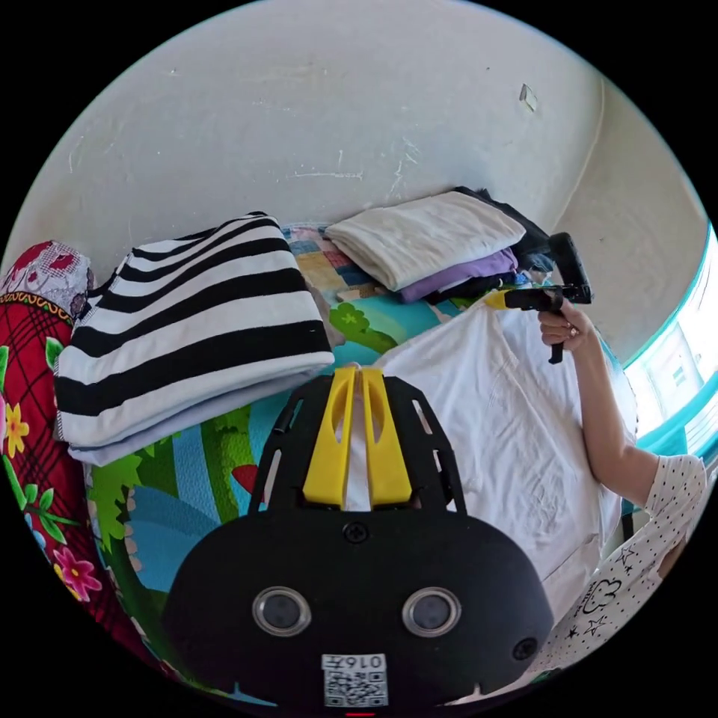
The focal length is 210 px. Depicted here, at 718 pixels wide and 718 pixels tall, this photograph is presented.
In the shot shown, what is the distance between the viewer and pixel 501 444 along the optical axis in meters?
0.24

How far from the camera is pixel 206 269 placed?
19.7 centimetres

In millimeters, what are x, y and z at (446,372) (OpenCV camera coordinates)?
(121, 7, 283)

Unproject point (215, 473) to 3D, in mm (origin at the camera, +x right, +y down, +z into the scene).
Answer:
(-158, 116, 179)

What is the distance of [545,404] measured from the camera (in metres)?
0.29

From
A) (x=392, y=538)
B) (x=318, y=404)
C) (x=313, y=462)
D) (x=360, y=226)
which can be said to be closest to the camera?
(x=392, y=538)

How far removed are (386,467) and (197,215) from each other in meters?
0.56

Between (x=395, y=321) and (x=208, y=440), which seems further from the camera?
(x=395, y=321)

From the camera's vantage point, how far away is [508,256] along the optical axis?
0.42 metres

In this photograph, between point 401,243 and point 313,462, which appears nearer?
point 313,462

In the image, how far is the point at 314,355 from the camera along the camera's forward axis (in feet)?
0.61

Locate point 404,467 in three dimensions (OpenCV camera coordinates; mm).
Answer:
(16, 35, 68)

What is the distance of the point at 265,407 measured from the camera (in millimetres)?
231

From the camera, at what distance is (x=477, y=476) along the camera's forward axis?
21.5cm

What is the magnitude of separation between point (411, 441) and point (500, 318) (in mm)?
426

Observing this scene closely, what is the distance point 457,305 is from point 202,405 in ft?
1.51

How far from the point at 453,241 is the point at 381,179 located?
29.4cm

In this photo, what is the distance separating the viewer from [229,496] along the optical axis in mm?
170

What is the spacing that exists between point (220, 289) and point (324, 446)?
0.20m

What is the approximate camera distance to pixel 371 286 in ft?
1.27

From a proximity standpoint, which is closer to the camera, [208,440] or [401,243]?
[208,440]

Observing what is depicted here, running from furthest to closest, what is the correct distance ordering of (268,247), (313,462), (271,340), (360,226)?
1. (360,226)
2. (268,247)
3. (271,340)
4. (313,462)

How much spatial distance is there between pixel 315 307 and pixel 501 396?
292 mm
